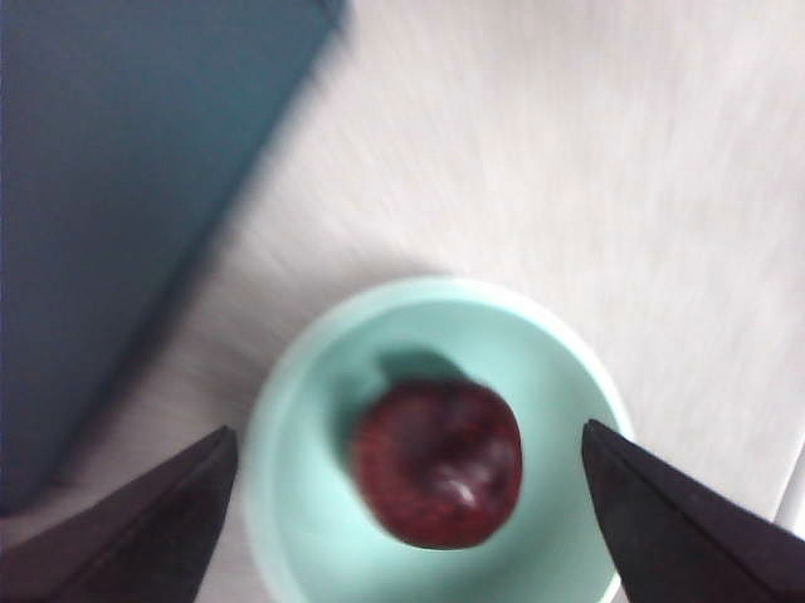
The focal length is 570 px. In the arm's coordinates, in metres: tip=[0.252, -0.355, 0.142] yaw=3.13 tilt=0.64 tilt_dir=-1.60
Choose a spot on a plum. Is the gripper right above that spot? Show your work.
Plum: at (437, 464)
Going straight down, the gripper lands at: (414, 448)
Error right in the picture ≈ 0.007 m
Error up in the picture ≈ -0.004 m
Picture right, in the arm's axes = (cos(yaw), sin(yaw)) = (cos(3.13), sin(3.13)) = (-1.000, 0.012)
Picture up, in the arm's axes = (-sin(yaw), cos(yaw)) = (-0.012, -1.000)
Move = error right * picture right + error up * picture up = 0.007 * (-1.000, 0.012) + (-0.004) * (-0.012, -1.000) = (-0.007, 0.004) m
Goal = tip + move = (0.252, -0.355) + (-0.007, 0.004) = (0.245, -0.351) m
Distance to move = sqrt((-0.007)^2 + 0.004^2) = 0.008 m
Lined up (within 0.02 m)? 0.008 < 0.02, so yes
